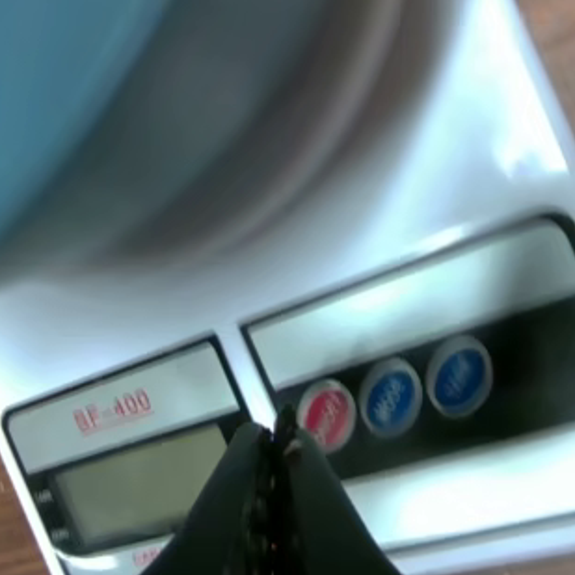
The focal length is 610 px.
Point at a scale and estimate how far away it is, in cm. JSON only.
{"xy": [423, 309], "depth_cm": 11.6}
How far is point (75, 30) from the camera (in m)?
0.12
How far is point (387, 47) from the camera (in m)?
0.11
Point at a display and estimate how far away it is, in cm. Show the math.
Location: (129, 492)
Endpoints: (136, 446), (160, 532)
Span in pixels = sqrt((160 - 136)^2 + (532 - 446)^2) = 89 px
Physical span: about 2.2 cm
Distance = focal length * physical span / span in pixels = 610 * 2.2 / 89 = 15.1 cm
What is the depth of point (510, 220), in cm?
11.0
